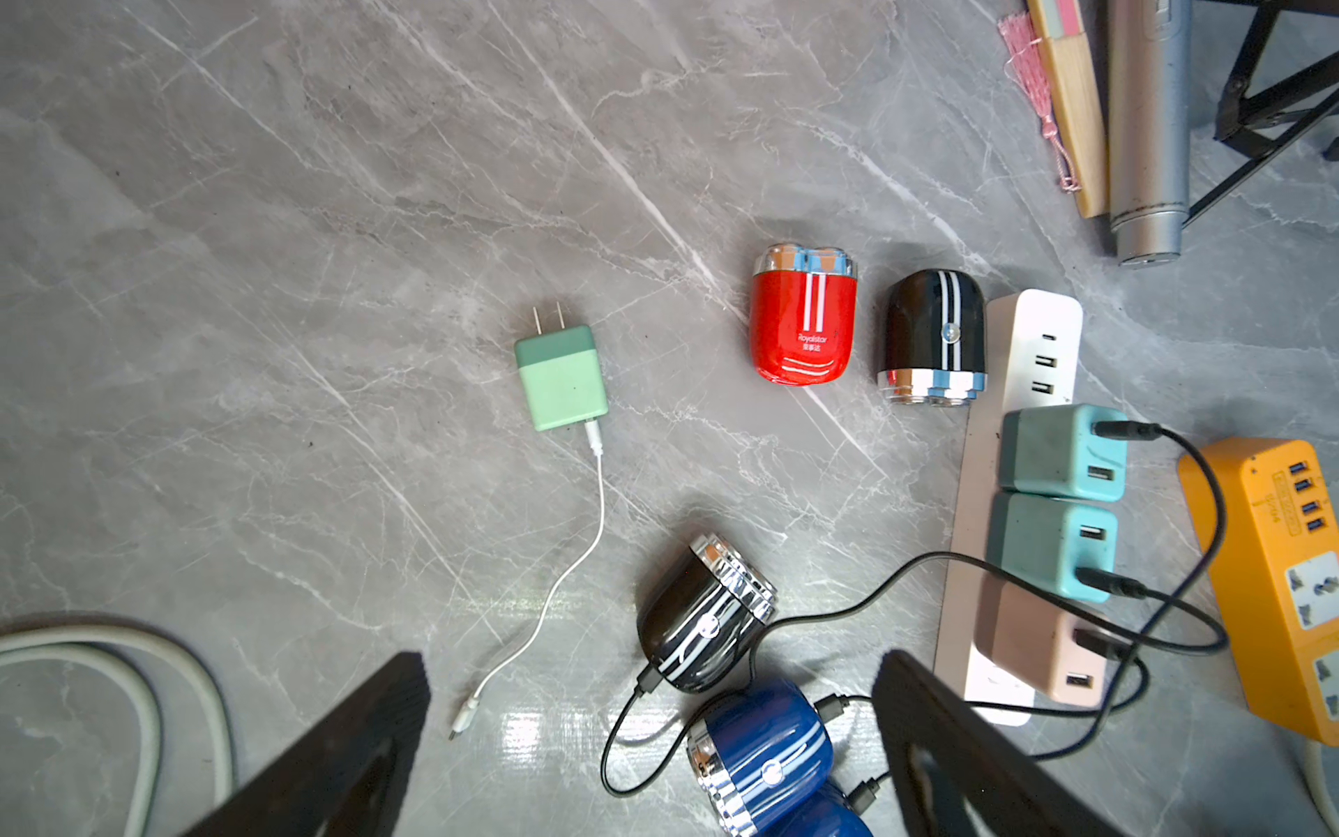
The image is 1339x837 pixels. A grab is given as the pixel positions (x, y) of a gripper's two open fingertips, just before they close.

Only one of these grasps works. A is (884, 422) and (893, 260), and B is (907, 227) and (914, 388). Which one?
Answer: A

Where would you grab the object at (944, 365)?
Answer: [[897, 419], [916, 266]]

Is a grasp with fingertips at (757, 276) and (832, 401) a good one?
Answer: No

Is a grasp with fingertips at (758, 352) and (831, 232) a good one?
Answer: No

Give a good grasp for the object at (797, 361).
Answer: [[729, 319], [857, 329]]

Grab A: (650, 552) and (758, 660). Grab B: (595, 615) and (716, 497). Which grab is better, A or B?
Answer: A

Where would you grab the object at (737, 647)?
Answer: [[641, 668], [782, 580]]

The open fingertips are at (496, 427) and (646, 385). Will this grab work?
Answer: Yes

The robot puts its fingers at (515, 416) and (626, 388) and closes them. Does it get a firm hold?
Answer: Yes

